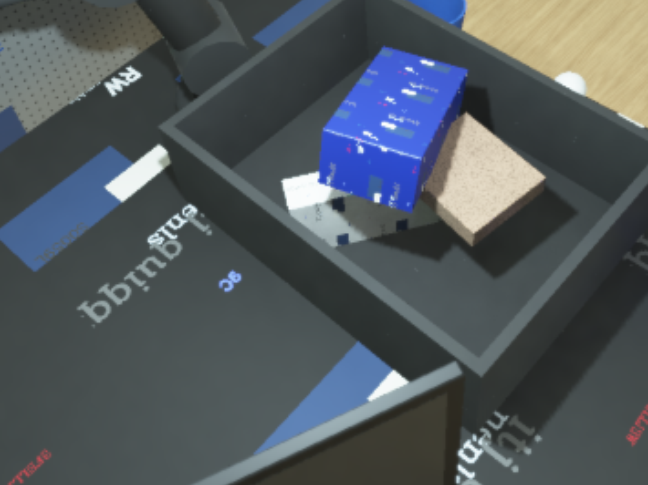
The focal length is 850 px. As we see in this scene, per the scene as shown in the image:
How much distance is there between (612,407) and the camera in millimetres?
767

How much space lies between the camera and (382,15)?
3.120ft

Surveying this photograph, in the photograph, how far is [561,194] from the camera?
0.895 m

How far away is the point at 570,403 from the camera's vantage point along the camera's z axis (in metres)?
0.773

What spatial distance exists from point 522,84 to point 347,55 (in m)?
0.235

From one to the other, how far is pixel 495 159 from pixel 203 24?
0.332m

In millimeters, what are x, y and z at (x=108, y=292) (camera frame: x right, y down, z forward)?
(-216, 48, 886)

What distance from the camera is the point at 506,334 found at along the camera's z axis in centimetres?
68.4

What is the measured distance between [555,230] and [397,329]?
0.790 ft

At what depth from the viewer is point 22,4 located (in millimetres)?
977

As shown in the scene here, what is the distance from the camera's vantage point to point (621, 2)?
82.02 inches

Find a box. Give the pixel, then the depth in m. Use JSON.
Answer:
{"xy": [479, 181], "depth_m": 0.786}

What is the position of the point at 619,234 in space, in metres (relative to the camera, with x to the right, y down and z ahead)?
(0.273, -0.008, 0.775)

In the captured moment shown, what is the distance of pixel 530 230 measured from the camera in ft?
2.866
